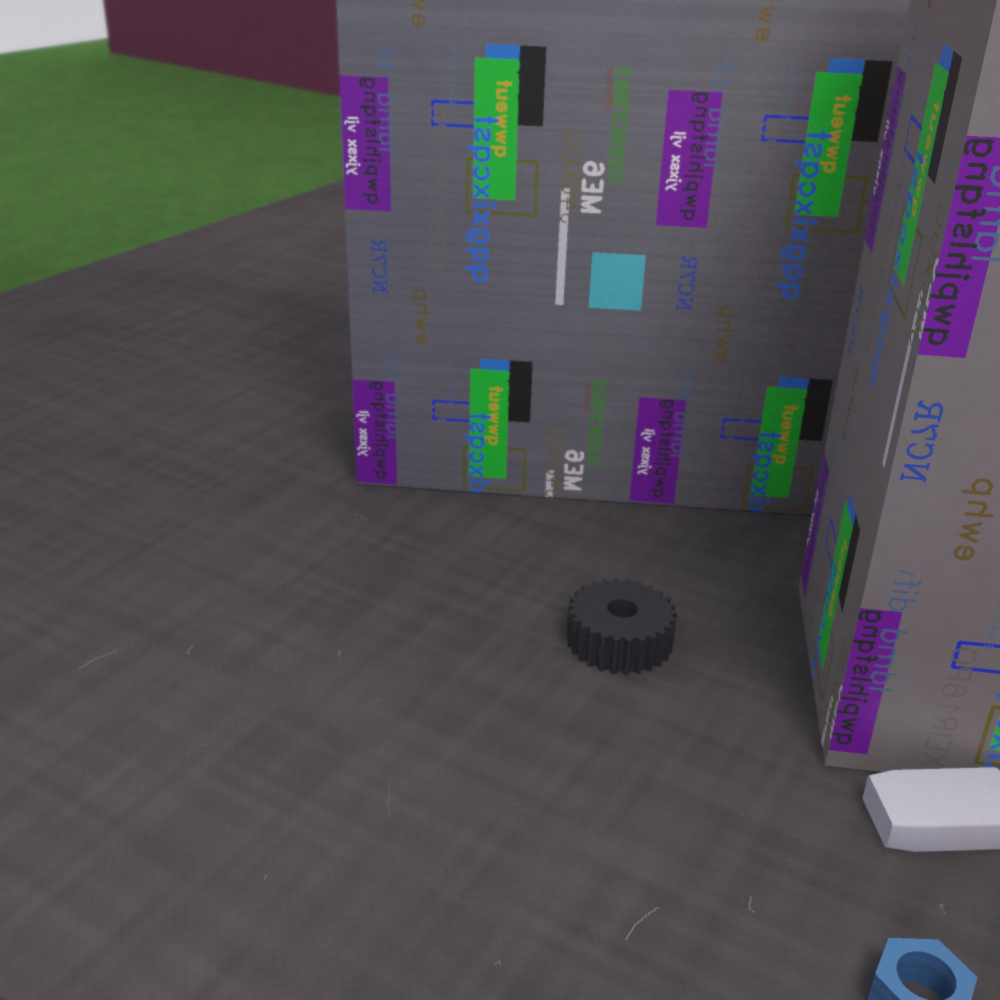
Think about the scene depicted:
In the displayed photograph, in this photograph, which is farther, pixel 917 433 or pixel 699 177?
pixel 699 177

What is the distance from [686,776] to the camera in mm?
261

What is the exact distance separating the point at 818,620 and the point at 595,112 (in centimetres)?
14.8

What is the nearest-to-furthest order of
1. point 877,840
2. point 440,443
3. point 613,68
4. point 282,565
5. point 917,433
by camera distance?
point 917,433 < point 877,840 < point 613,68 < point 282,565 < point 440,443

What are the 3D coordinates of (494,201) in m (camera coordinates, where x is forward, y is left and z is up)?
(0.323, 0.002, 0.085)

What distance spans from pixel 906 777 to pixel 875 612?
39 millimetres

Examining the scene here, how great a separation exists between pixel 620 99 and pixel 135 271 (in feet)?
1.058

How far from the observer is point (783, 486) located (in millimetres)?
360

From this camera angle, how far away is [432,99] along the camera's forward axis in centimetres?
31.1

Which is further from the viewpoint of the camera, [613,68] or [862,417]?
[613,68]

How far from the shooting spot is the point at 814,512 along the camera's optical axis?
1.023 ft

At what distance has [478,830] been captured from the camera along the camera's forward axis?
245mm

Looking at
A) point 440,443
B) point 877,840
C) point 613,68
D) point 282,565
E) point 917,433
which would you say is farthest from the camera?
point 440,443

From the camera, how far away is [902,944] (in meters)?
0.212

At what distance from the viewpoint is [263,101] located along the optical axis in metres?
3.973

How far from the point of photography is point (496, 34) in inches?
11.86

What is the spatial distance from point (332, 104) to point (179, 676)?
3969 mm

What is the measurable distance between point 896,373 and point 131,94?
427.3 centimetres

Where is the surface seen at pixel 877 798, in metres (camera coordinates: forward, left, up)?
(0.247, -0.082, -0.065)

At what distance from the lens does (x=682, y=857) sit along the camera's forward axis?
0.787ft

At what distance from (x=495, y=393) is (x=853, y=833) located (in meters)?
0.169

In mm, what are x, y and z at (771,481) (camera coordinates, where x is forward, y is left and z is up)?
(359, -86, 6)
